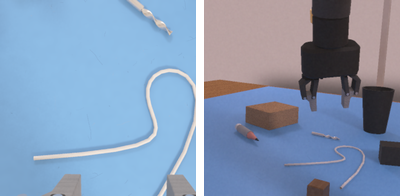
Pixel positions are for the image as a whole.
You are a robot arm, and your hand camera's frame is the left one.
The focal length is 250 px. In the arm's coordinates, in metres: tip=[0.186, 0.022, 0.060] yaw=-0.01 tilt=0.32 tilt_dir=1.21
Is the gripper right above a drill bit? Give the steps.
Drill bit: pixel (149, 15)
Spot straight below the gripper: (111, 164)
Gap right in the picture ≈ 0.038 m
Gap up in the picture ≈ 0.155 m
Picture right, in the arm's axes = (cos(yaw), sin(yaw)) = (cos(-0.01), sin(-0.01)) = (1.000, -0.010)
Picture up, in the arm's axes = (-sin(yaw), cos(yaw)) = (0.010, 1.000)
Move = gap right × picture right + gap up × picture up = 0.038 × (1.000, -0.010) + 0.155 × (0.010, 1.000) = (0.040, 0.155) m
Goal = tip + move = (0.186, 0.022) + (0.040, 0.155) = (0.226, 0.177) m
Distance to move = √(0.040² + 0.155²) = 0.160 m
Lined up (within 0.02 m)? 0.160 ≥ 0.02, so no
